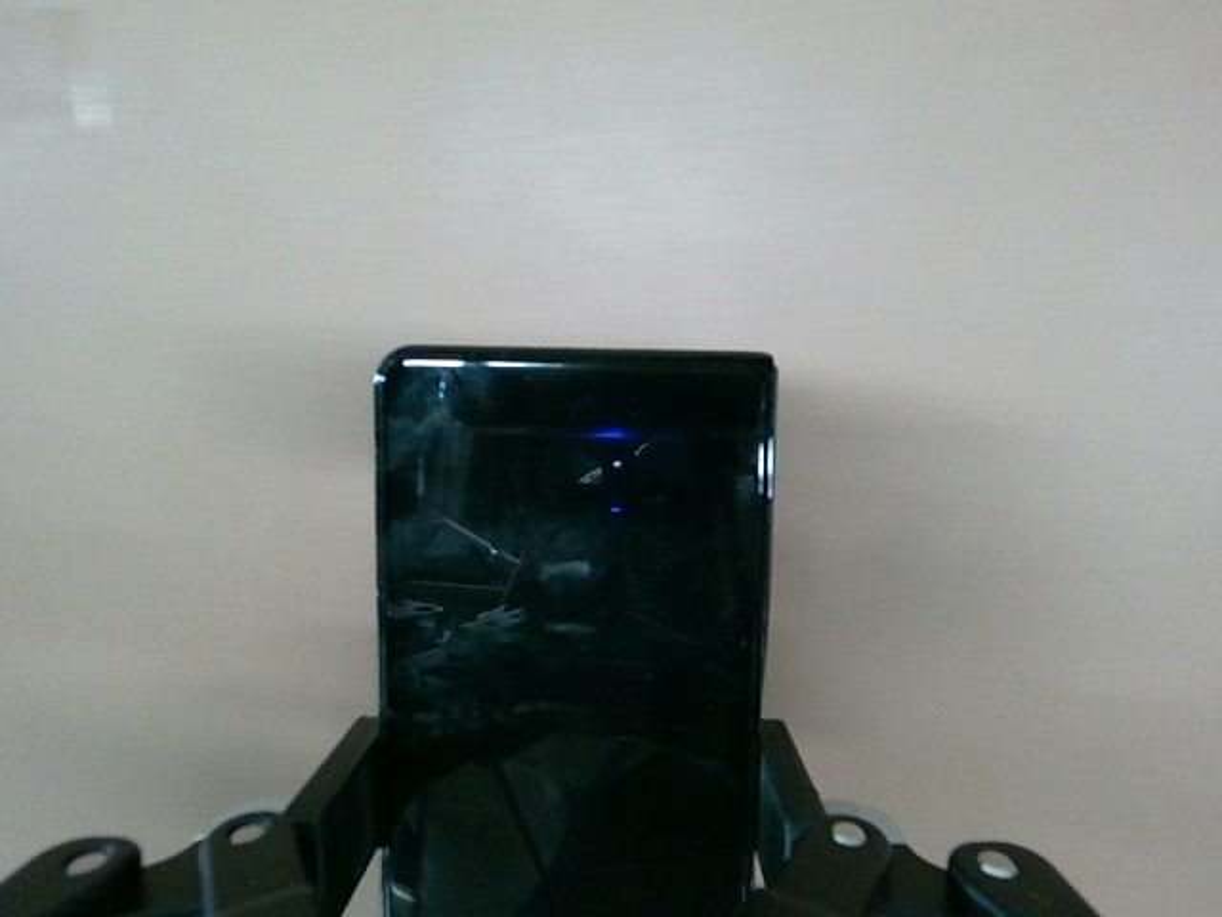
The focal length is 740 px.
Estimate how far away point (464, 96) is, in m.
0.187
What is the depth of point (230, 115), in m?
0.190
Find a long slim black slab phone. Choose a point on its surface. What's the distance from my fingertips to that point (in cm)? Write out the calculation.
Where the fingertips would meet: at (570, 746), depth ≈ 16.4 cm
Long slim black slab phone: at (575, 497), depth ≈ 12.8 cm
Forward = object depth - fingertip depth = 12.8 - 16.4 = -3.6 cm
Right of the fingertips ≈ 0.3 cm
Down from the fingertips ≈ -5.7 cm
Straight-line distance = sqrt(forward^2 + right^2 + down^2) = sqrt((-3.6)^2 + 0.3^2 + (-5.7)^2) = 6.7 cm
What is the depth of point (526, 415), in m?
0.126
